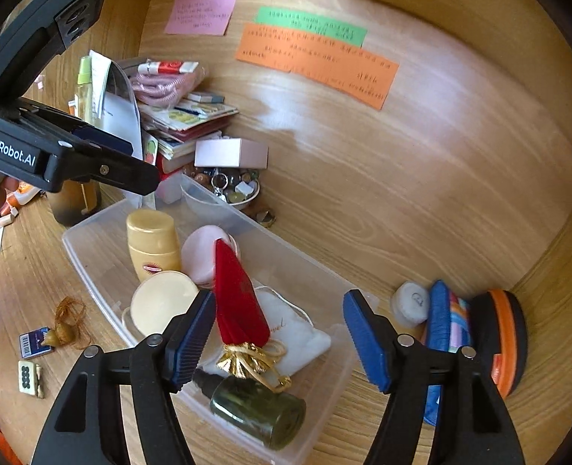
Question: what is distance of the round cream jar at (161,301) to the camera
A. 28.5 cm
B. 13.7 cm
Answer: B

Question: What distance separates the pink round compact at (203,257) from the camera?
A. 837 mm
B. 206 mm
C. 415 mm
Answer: B

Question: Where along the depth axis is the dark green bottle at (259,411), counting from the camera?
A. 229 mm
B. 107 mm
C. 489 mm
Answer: B

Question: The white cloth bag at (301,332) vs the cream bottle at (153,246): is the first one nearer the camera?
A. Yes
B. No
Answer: B

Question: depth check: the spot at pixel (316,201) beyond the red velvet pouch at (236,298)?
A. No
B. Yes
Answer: B

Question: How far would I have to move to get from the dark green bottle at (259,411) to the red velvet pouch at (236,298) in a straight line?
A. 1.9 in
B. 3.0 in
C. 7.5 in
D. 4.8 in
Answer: B

